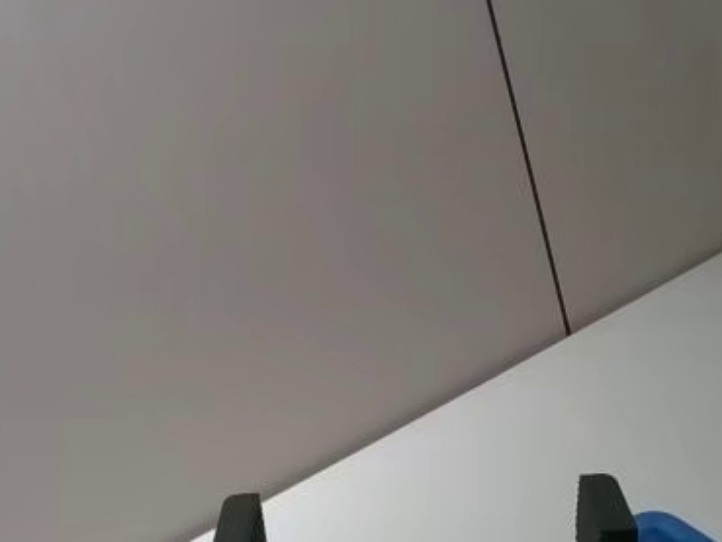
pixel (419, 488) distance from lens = 20.6 inches
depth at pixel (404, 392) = 23.8 inches
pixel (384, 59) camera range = 21.5 inches
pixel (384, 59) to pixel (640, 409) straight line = 12.0 inches
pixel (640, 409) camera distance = 20.9 inches
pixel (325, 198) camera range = 21.5 inches
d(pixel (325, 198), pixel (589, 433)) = 9.6 inches
